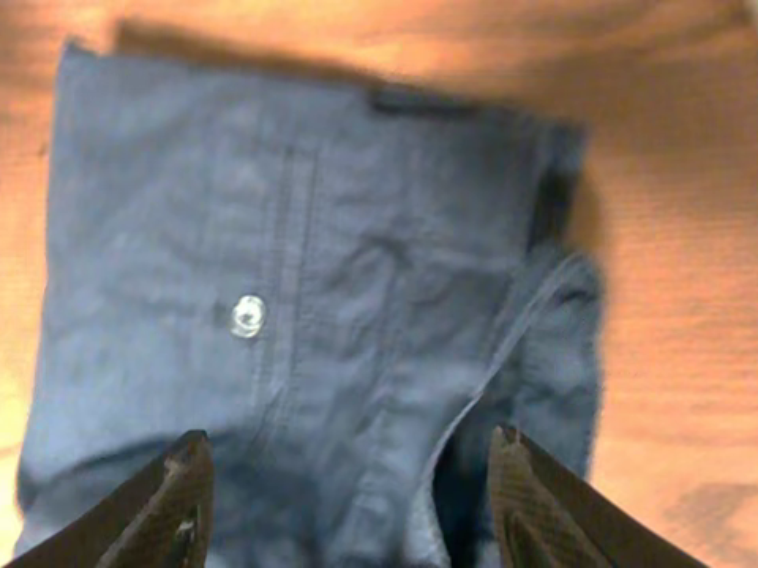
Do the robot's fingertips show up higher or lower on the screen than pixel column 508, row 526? higher
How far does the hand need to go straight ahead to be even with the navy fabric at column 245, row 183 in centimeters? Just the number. 16
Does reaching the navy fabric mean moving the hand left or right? left
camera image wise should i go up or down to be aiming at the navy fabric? up
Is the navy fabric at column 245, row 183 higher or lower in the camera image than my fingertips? higher
